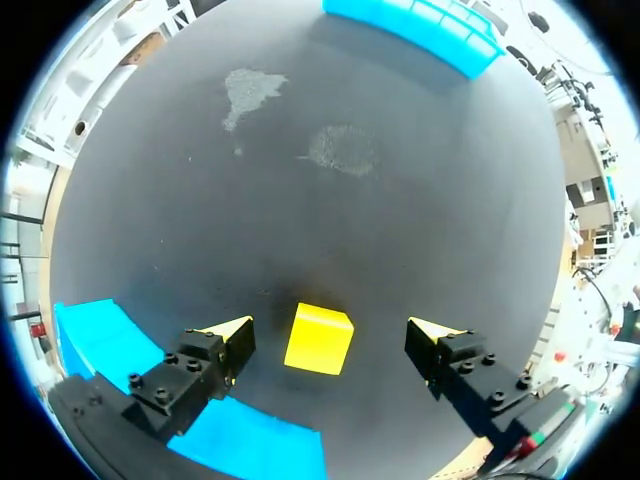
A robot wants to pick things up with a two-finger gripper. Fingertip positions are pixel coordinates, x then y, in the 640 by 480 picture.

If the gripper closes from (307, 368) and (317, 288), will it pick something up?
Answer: Yes

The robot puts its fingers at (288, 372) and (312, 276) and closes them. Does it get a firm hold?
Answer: Yes

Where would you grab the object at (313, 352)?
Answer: [[274, 321], [358, 340]]

